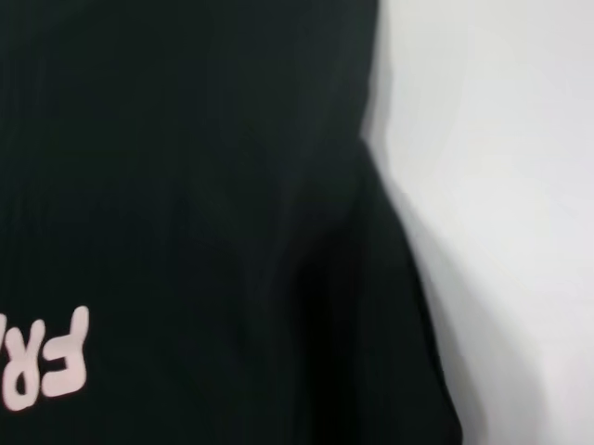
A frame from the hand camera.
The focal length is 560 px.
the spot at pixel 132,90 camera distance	357 mm
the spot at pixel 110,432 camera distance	284 mm
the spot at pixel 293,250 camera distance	260 mm
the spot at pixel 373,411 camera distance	221 mm
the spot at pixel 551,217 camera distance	211 mm
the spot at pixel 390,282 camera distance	233 mm
